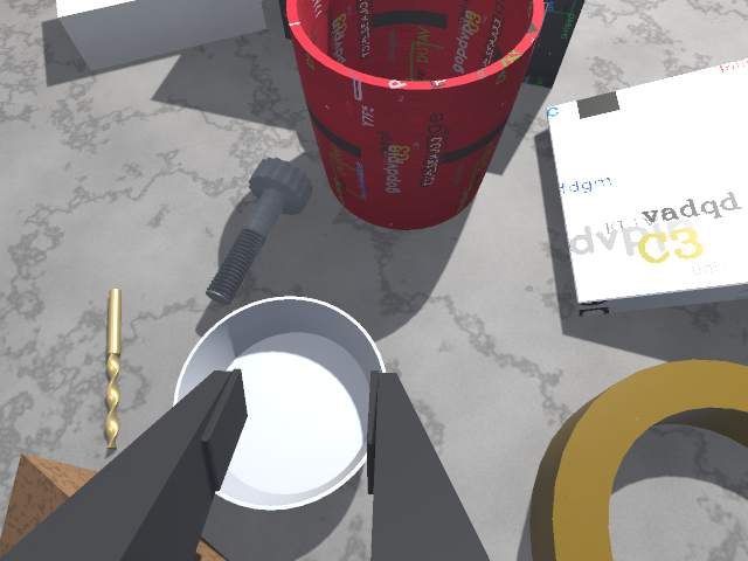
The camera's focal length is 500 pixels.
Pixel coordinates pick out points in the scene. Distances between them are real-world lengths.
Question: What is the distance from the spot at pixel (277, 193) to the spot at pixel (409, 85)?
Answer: 8 cm

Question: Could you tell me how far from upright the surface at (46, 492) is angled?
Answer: 48°

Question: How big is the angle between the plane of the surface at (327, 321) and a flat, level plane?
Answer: 77°

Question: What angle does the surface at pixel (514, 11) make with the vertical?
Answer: 2°

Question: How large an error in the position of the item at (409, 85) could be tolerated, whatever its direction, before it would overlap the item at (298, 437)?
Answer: 5 cm

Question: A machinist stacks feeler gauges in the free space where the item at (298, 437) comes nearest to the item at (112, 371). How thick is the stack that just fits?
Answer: 3 cm

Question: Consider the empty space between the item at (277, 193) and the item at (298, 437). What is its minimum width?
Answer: 1 cm

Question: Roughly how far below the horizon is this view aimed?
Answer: 63°

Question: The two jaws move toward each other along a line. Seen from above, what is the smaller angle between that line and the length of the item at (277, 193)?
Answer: 70°

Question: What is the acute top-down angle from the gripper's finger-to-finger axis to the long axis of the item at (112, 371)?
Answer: 77°

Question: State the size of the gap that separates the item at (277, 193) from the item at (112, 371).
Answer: 4 cm

